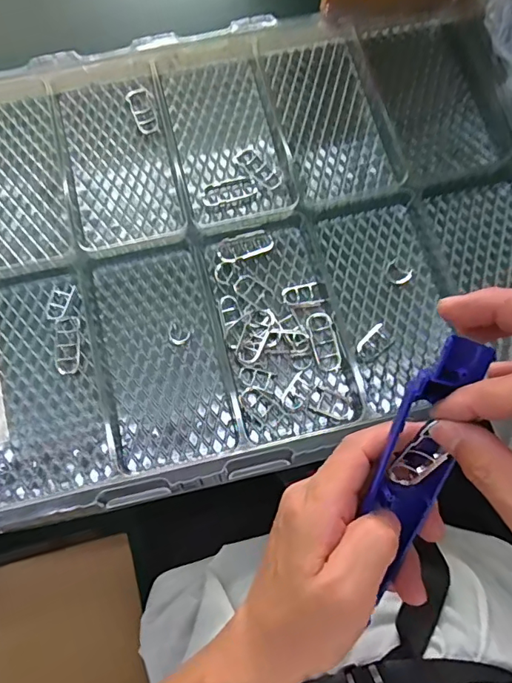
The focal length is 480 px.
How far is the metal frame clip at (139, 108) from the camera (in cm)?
48.4
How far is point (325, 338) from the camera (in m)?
0.419
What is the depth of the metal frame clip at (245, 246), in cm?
44.8
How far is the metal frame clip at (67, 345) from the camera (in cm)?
42.2
